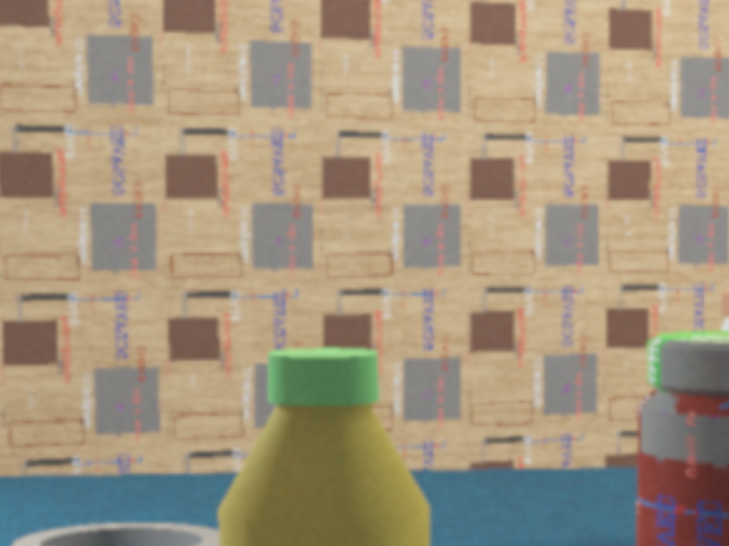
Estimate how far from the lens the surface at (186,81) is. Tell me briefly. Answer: That's 2.81 m.
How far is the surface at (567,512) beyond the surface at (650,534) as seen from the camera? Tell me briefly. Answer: My estimate is 0.55 m.
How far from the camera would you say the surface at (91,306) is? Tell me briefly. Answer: The camera is 2.77 m from the surface at (91,306).
